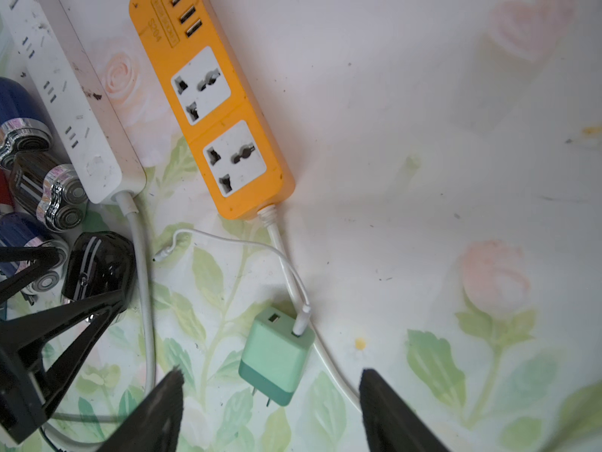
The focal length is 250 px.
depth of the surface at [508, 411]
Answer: I'd estimate 0.169 meters.
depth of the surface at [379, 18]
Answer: I'd estimate 0.169 meters.
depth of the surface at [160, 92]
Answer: I'd estimate 0.197 meters.
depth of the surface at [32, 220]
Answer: I'd estimate 0.209 meters.
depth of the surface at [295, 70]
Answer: I'd estimate 0.178 meters.
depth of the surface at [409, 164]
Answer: I'd estimate 0.170 meters.
